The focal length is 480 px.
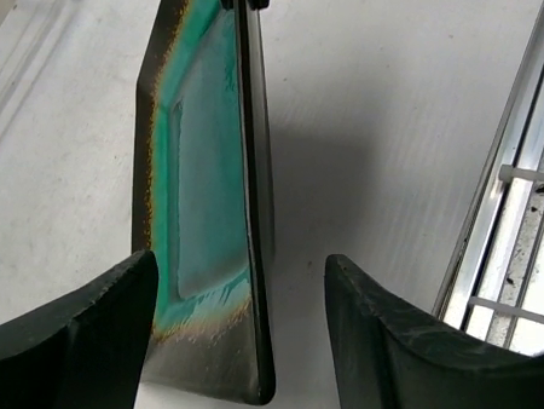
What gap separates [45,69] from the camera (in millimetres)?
428

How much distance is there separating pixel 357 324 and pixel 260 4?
11.5 cm

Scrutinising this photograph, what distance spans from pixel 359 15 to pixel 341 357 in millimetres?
254

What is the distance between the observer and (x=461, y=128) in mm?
260

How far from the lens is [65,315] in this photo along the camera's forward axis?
9.1 cm

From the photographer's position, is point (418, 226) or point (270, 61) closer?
point (418, 226)

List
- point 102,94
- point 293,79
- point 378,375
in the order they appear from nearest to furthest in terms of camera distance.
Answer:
point 378,375
point 293,79
point 102,94

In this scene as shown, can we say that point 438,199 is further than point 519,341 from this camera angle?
Yes

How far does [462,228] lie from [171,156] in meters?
0.166

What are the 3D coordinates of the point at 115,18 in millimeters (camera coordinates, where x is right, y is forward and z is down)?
(-137, 410, -162)

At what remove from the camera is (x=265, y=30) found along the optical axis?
33.7 cm

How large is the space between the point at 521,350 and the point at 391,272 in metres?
0.068

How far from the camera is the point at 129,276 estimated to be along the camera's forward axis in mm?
119

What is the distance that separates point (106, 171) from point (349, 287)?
0.940 ft

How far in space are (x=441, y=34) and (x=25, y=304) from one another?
1.107ft

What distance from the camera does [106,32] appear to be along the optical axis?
1.342 feet

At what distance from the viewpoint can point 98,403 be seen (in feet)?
0.312

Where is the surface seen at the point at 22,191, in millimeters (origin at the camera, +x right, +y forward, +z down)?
(-208, 386, -11)

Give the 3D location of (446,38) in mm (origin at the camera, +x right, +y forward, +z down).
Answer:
(102, 280, -97)

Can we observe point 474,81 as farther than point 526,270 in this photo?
Yes

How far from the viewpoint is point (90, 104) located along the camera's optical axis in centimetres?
38.7

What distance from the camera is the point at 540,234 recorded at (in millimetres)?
231

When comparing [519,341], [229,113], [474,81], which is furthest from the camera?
[474,81]
